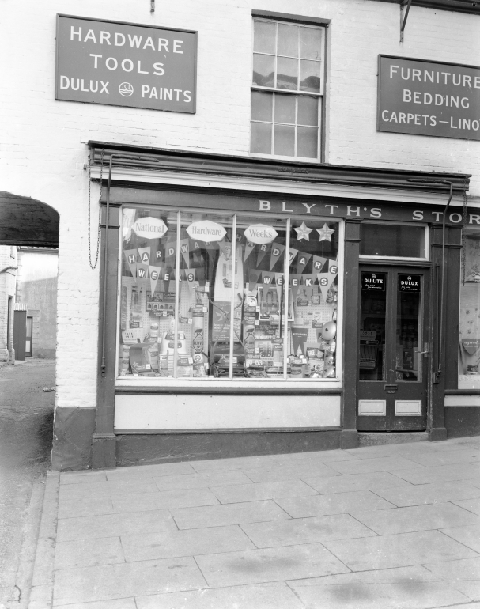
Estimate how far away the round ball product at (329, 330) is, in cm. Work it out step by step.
Opposite edges: (329, 321), (329, 341)
True size ~ 27.8 cm
Size in the image = 341 - 321 = 20 px
Focal length ~ 630 px
Depth = focal length * true size / size in the image = 630 * 27.8 / 20 = 875.7 cm
